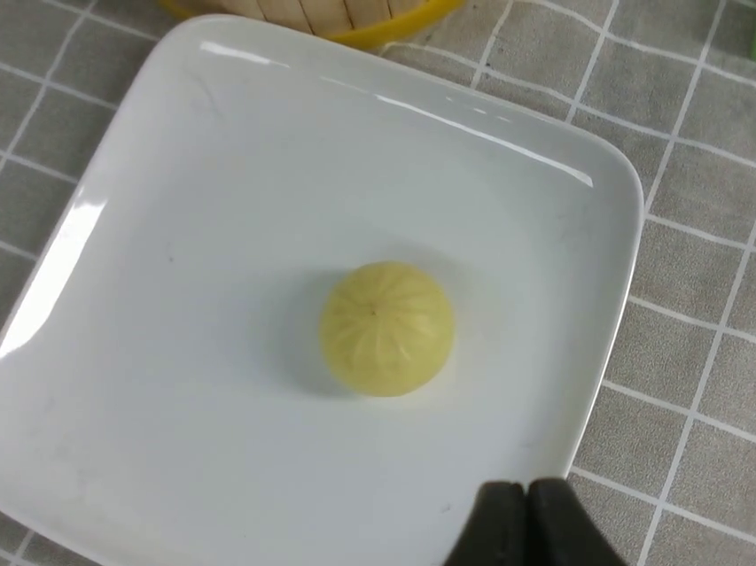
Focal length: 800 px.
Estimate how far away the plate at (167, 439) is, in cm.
35.1
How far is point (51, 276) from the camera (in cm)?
35.6
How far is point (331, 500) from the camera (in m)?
0.335
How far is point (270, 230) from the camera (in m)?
0.364
